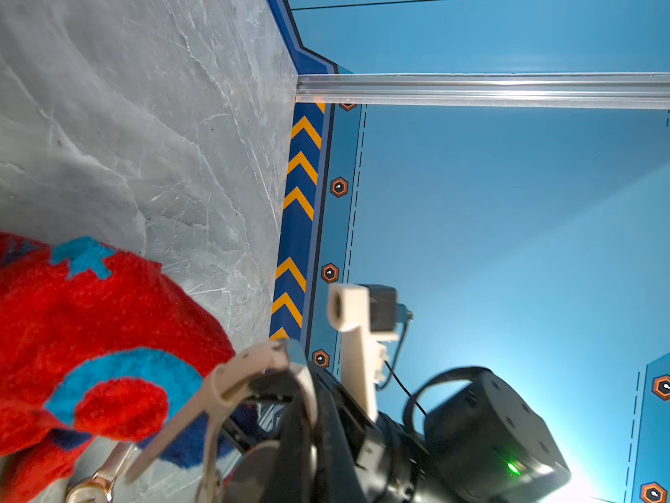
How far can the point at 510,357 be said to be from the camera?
0.632m

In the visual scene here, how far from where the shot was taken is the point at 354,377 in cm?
20.6

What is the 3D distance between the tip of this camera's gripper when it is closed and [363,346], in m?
0.110

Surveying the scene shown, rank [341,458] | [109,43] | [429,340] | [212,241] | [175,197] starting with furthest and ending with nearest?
[429,340], [212,241], [175,197], [109,43], [341,458]

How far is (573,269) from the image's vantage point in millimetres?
617

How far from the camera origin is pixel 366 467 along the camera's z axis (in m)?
0.171

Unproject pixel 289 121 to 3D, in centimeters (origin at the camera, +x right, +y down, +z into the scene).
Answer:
(-9.7, -25.2, 57.6)

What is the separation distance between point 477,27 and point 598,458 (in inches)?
31.73

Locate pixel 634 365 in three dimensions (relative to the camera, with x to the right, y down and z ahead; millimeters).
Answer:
(584, 209, 603)

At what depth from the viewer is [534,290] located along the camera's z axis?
627 millimetres

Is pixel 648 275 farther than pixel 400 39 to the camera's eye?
Yes

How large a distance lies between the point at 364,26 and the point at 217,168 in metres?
0.391

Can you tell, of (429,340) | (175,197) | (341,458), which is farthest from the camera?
(429,340)

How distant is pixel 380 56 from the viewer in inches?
23.10

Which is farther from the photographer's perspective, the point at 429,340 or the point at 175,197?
the point at 429,340

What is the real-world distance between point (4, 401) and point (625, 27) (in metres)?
0.805

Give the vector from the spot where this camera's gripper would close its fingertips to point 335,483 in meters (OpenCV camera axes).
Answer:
(0.007, -0.003, -0.035)

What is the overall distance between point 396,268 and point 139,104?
0.559m

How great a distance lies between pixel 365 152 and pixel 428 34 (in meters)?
0.238

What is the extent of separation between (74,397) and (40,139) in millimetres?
141

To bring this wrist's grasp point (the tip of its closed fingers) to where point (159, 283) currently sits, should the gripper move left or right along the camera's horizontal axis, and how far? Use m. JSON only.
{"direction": "left", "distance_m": 0.094}

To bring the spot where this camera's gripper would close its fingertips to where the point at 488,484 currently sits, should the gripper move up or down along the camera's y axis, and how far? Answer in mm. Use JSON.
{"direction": "down", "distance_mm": 90}

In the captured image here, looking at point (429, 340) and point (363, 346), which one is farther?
point (429, 340)

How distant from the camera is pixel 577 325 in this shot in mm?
616

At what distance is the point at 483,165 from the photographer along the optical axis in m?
0.642

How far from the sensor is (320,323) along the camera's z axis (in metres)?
0.689

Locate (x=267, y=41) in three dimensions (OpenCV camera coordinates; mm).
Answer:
(-108, -310, 434)
